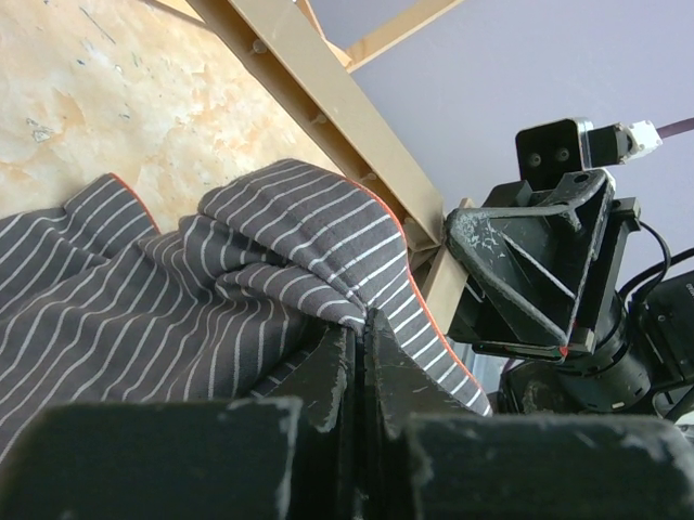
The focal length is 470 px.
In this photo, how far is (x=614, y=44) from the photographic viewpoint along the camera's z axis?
1.869 feet

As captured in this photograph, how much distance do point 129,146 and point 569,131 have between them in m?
0.26

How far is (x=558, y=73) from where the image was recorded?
59.8 cm

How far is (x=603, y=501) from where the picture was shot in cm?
2.9

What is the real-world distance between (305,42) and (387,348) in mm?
97

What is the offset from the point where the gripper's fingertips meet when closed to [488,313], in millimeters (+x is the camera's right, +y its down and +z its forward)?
(65, 7, 79)

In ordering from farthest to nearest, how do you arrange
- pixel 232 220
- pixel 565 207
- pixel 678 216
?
1. pixel 678 216
2. pixel 565 207
3. pixel 232 220

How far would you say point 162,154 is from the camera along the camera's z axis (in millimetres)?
287

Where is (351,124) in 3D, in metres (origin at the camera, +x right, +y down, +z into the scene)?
(0.002, -0.044, 0.152)

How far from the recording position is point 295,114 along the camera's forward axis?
149 millimetres

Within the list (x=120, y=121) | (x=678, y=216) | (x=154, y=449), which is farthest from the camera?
(x=678, y=216)

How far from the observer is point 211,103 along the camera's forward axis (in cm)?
35.4

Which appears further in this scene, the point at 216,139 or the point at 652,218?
the point at 652,218

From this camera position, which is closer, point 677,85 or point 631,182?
point 677,85

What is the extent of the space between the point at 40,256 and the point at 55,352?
5.1 cm

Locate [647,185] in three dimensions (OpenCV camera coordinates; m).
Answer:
(0.412, -0.102, 0.623)

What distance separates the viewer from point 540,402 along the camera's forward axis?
35.2 centimetres

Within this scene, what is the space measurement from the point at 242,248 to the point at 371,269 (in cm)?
3.6

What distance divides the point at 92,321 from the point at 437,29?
612 millimetres

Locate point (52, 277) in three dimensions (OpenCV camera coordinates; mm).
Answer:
(-116, 7, 186)

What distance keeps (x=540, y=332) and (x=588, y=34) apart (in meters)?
0.54

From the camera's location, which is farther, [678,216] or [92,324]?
[678,216]

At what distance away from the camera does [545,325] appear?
0.645 feet

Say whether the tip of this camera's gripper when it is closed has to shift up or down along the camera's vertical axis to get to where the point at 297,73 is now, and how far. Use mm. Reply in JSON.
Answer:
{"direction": "up", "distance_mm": 74}

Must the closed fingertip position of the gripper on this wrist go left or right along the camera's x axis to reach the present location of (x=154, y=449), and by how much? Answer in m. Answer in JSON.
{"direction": "left", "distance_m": 0.018}

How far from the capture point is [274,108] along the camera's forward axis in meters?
0.44

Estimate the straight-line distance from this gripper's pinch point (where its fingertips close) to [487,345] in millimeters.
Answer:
108
